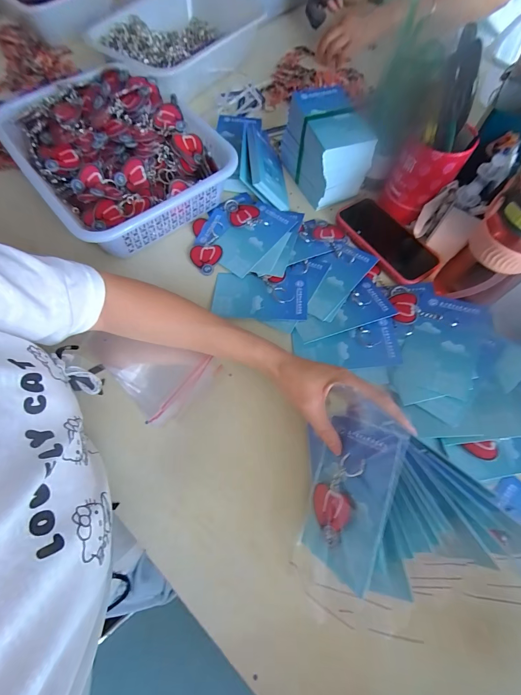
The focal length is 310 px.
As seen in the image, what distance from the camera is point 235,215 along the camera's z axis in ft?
1.682

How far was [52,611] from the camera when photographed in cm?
19.6

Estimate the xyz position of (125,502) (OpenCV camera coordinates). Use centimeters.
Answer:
(-15.1, 17.2, 34.4)

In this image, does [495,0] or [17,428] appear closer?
[17,428]

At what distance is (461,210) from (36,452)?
55.4 cm

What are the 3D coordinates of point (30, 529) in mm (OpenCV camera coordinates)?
(-159, 125, 211)

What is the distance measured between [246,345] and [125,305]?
14.6cm

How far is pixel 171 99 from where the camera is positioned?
510 millimetres

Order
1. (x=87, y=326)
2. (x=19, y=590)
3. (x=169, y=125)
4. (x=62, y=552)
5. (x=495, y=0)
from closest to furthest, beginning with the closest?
(x=19, y=590), (x=62, y=552), (x=87, y=326), (x=169, y=125), (x=495, y=0)

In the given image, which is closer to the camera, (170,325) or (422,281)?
(170,325)

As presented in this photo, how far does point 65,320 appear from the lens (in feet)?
0.972

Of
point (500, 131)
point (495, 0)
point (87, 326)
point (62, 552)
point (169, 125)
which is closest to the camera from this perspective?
point (62, 552)

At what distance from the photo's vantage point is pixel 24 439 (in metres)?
0.232

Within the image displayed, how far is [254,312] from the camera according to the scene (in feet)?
1.444

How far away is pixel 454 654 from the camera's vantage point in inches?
12.10

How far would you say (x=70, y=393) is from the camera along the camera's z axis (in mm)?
297

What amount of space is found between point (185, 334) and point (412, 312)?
30.5cm

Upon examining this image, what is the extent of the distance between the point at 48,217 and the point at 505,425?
73.4 centimetres

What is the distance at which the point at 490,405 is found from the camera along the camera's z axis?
1.212 feet

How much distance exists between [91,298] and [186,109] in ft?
1.347

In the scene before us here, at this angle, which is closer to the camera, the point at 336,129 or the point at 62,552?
the point at 62,552

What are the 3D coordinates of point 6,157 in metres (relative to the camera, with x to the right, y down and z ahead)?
(-0.480, -0.360, 0.570)

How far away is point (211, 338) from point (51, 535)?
0.221m
